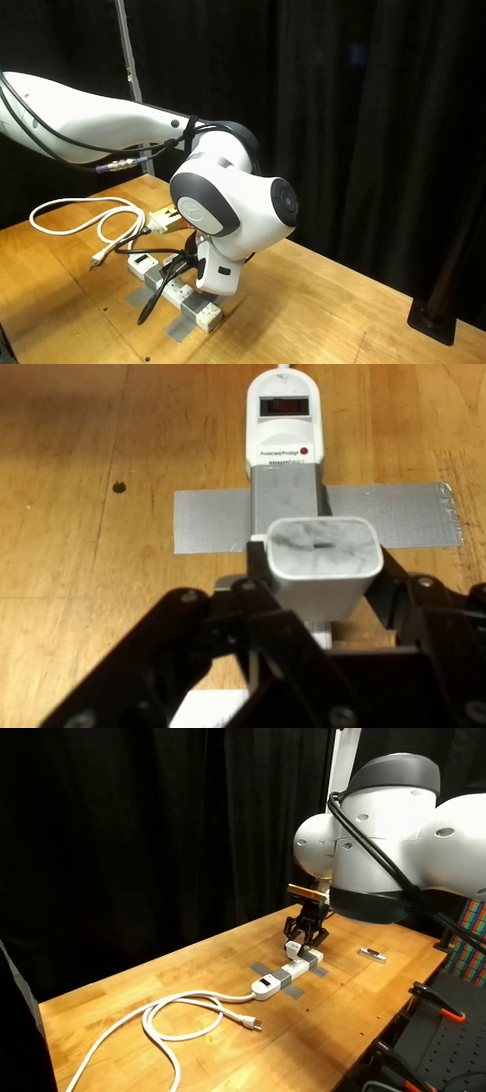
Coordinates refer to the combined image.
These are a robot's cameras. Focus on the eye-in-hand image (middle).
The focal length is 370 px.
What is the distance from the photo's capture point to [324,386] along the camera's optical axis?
28.7 cm

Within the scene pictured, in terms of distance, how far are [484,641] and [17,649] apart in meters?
0.248

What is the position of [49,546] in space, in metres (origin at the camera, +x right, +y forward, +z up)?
(-0.130, 0.258, 0.000)

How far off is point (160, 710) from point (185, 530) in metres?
0.179

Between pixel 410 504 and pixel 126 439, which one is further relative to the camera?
pixel 126 439

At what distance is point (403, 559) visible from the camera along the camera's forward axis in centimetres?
23.2

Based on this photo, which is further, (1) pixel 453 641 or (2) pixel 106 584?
(2) pixel 106 584

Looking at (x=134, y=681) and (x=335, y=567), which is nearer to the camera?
(x=134, y=681)

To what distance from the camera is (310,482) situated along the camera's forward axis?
0.226m

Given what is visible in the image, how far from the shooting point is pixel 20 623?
0.787 ft

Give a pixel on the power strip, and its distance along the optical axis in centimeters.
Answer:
(284, 434), 23.7 centimeters

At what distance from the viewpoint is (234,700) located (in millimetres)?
210

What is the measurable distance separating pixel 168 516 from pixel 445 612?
0.195 metres

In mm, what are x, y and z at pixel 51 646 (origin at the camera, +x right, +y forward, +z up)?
(-117, 233, -61)

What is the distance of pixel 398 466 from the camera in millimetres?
256

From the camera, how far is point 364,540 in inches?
5.59

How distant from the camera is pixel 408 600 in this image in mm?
117
